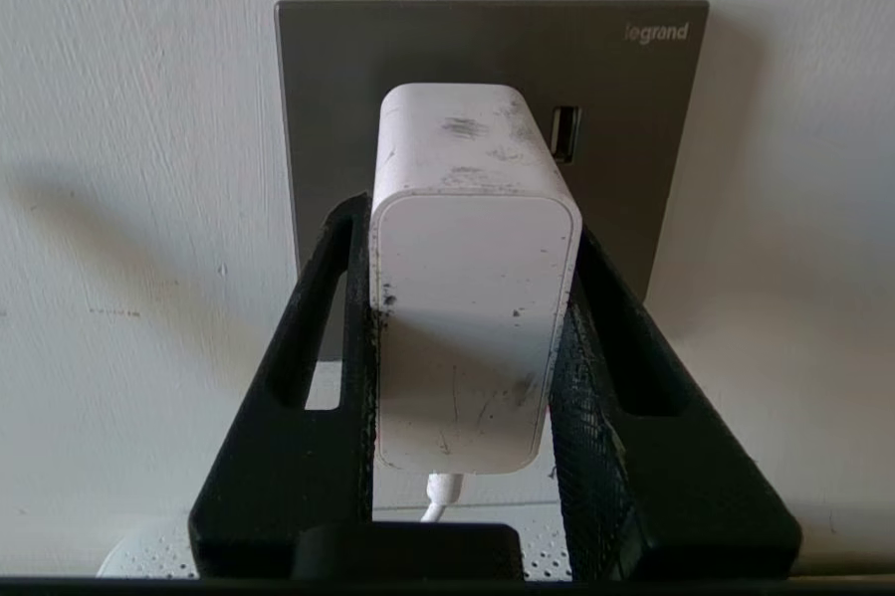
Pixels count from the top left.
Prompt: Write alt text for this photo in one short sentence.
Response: A gripper's two jaws surround a power adapter plugged into a Legrand wall socket.

Prompt: The adapter at (471,279): how wide?
Response: Roughly 3.0cm

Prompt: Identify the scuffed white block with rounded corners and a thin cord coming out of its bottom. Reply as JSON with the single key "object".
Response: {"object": "power adapter"}

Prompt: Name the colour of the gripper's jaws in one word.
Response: Black

Prompt: How far from the camera would you say the dark grey wall socket at (626,99) is?
Response: Roughly 13.6cm

Prompt: What's the span of the adapter at (471,279) along its longest direction?
Response: Roughly 7.4cm

